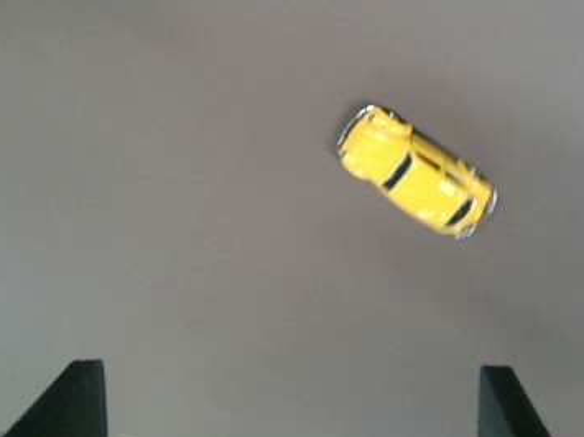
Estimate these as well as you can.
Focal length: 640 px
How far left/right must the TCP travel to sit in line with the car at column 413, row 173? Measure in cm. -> right by 6.0
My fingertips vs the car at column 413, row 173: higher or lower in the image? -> lower
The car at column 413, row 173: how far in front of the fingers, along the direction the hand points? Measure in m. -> 0.244
